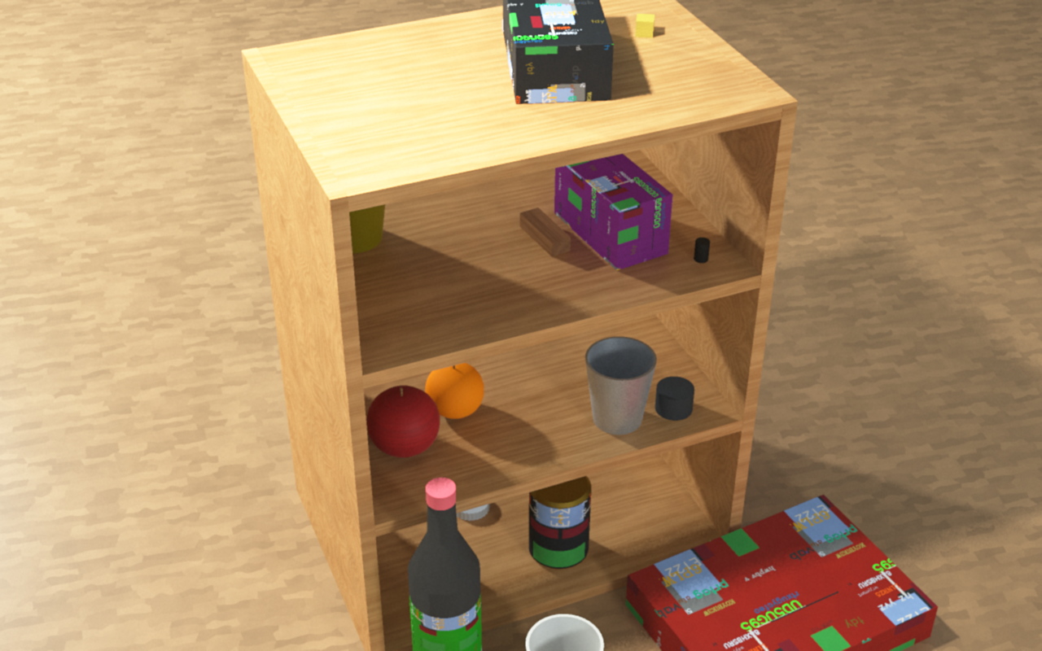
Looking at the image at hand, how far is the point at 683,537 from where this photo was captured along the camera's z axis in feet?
5.806

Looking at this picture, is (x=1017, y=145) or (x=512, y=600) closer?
(x=512, y=600)

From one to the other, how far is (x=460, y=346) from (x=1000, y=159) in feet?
4.904

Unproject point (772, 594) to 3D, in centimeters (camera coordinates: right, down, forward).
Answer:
(29.0, 31.1, 164.5)

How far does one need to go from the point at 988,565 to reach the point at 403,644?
726 mm

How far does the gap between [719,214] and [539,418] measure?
0.310 m

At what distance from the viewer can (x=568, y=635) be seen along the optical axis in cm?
155.0

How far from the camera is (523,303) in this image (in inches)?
58.02

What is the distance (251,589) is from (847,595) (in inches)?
27.78

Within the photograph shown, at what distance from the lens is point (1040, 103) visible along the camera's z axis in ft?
8.915

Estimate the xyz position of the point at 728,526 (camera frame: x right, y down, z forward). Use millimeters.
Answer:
(254, 245, 1741)

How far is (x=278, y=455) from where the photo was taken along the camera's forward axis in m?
1.913

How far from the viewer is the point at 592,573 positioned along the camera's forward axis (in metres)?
1.721

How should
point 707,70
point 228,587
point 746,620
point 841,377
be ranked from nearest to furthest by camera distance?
point 707,70 → point 746,620 → point 228,587 → point 841,377

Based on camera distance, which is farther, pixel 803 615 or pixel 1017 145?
pixel 1017 145

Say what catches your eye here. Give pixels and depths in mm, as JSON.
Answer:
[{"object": "block", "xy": [545, 232], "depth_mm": 1549}]

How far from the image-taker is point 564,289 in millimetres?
1494

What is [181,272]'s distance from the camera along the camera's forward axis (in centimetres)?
225.7
